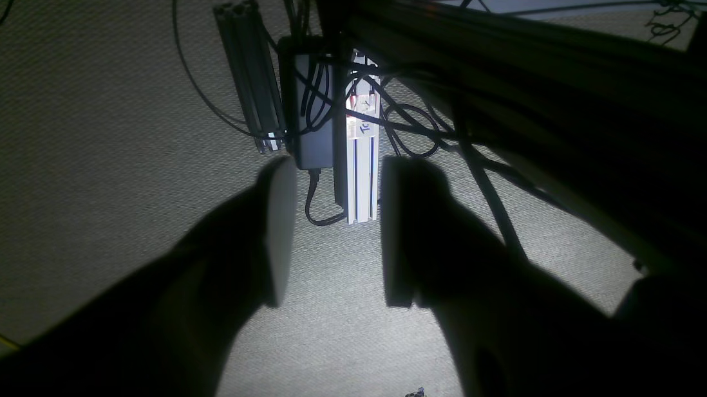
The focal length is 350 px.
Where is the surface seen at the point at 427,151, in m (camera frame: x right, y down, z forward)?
(0.156, -0.099, 0.741)

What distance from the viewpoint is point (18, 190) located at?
61.5 centimetres

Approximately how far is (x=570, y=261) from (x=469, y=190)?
487 mm

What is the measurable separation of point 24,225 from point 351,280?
686mm

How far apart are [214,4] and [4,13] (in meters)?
0.328

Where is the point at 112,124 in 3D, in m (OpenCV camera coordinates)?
(-0.412, -0.126, 0.587)

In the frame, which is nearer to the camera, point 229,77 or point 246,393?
point 229,77

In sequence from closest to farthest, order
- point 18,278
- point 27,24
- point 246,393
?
1. point 27,24
2. point 18,278
3. point 246,393

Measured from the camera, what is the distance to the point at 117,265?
729mm

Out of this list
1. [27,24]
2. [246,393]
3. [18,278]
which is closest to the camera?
[27,24]

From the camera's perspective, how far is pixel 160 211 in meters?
0.688

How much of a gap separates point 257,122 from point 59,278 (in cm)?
55.9

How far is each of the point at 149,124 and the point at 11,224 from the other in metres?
0.346

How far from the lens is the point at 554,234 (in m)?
0.981

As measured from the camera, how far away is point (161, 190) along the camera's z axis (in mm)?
666

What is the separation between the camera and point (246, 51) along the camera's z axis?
528mm

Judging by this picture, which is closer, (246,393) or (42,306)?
(42,306)

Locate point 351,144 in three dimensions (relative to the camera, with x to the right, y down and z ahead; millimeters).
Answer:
(-4, -92, 594)

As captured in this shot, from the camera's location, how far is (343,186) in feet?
2.100

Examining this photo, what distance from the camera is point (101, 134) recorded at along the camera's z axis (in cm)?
59.2

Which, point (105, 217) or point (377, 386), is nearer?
point (105, 217)

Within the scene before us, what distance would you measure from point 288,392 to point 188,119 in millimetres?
889

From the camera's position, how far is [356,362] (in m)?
1.072
